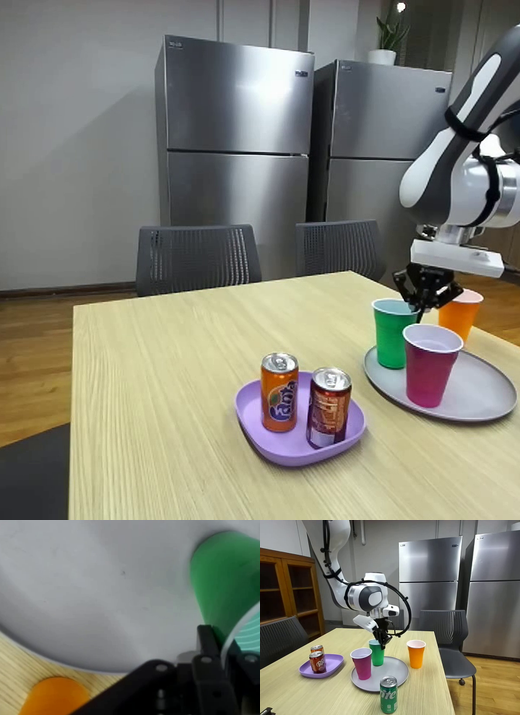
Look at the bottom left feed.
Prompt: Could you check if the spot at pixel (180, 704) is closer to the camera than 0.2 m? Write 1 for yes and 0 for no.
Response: 1

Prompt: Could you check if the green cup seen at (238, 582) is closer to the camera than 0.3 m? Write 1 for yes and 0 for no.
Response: 1

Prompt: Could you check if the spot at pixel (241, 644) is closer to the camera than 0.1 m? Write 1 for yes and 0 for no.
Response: 0

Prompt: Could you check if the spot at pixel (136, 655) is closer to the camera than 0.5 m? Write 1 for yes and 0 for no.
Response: 1

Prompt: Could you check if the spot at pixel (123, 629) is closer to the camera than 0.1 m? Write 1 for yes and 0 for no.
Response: 0

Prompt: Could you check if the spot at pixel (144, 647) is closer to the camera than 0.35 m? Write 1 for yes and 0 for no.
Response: 1

